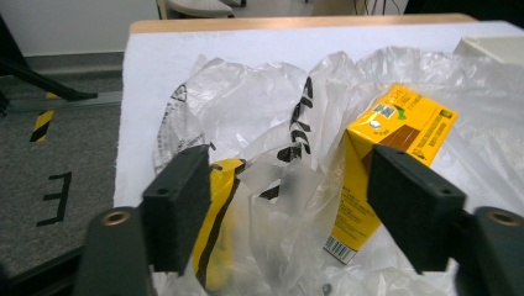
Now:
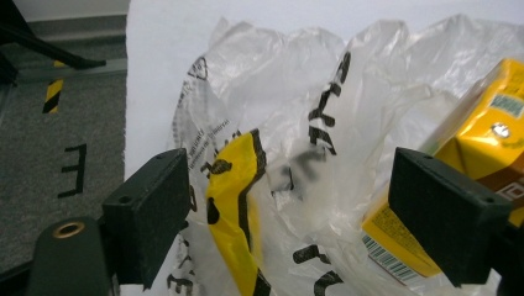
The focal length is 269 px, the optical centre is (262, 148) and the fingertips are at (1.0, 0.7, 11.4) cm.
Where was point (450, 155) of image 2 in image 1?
[346, 142]
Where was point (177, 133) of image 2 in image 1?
[161, 144]
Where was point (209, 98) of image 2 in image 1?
[188, 117]
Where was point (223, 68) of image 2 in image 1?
[199, 93]
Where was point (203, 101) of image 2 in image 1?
[183, 119]
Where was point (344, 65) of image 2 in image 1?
[308, 85]
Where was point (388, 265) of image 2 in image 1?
[331, 247]
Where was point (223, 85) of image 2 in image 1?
[198, 106]
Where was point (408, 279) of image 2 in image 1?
[345, 257]
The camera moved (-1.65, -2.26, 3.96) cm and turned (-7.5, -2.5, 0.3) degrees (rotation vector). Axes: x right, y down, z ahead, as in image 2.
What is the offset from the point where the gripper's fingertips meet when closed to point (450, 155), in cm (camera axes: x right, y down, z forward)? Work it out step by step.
Match in image 1: (346, 142)
Lens distortion: small
With the camera's turn undone = (346, 142) rotated by (7.5, 2.5, -0.3) degrees = (360, 106)
Disparity in x = 360 - 450 = -90 px
Pixels from centre = 360 - 262 = 98 px
Depth = (focal length * move right - pixels from centre * move ahead) / disparity = (269 * (-1.65) - 98 * 3.96) / (-90) = (-443.85 - 388.08) / (-90) = -831.93 / (-90) = 9.2 cm
Right of the camera = (x - centre x) * depth / focal length = (450 - 262) * 9.2 / 269 = 6.4 cm
Down from the camera = (y - centre y) * depth / focal length = (155 - 148) * 9.2 / 269 = 0.2 cm
From the fingertips = (right, down, depth) - fingertips = (6.4, 0.2, 9.2) - (1.0, 0.7, 11.4) = (5.4, -0.5, -2.2) cm
Between the fingers? no
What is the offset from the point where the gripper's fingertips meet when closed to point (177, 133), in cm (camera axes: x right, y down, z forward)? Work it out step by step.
Match in image 1: (161, 144)
Lens distortion: small
With the camera's turn undone = (161, 144) rotated by (7.5, 2.5, -0.3) degrees = (173, 109)
Disparity in y = 109 - 133 = -24 px
Pixels from centre = 109 - 148 = -39 px
Depth = (focal length * move down - pixels from centre * move ahead) / disparity = (269 * (-2.26) - (-39) * 3.96) / (-24) = (-607.94 - (-154.44)) / (-24) = -453.5 / (-24) = 18.9 cm
Right of the camera = (x - centre x) * depth / focal length = (177 - 262) * 18.9 / 269 = -6.0 cm
Down from the camera = (y - centre y) * depth / focal length = (133 - 148) * 18.9 / 269 = -1.1 cm
From the fingertips = (right, down, depth) - fingertips = (-6.0, -1.1, 18.9) - (1.0, 0.7, 11.4) = (-7.0, -1.8, 7.5) cm
Between the fingers? no
